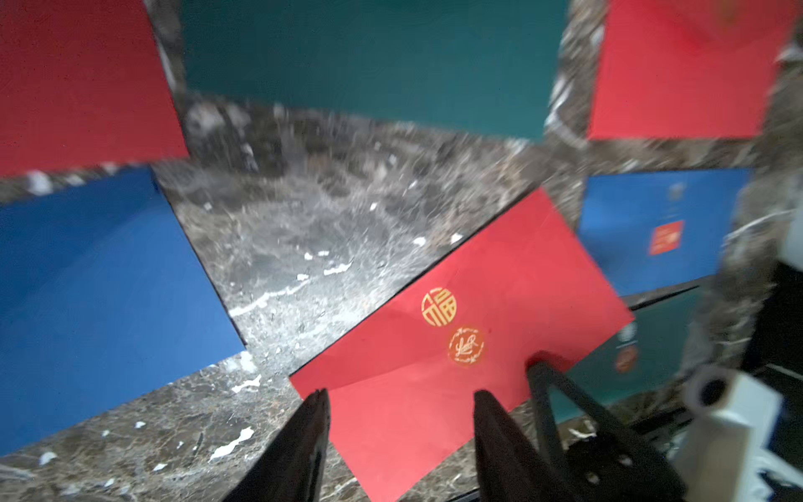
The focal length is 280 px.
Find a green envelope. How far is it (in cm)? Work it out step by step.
Position in the image: (441, 63)
Opposite edges: (186, 69), (555, 69)
Apparent size = 555 - 186 = 369 px
Physical size: about 21.9 cm
Depth = focal length * physical size / apparent size = 280 * 21.9 / 369 = 16.6 cm
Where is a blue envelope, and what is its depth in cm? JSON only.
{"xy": [653, 229], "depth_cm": 26.4}
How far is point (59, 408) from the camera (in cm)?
15.3
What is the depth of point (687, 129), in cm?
24.6
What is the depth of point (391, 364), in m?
0.202
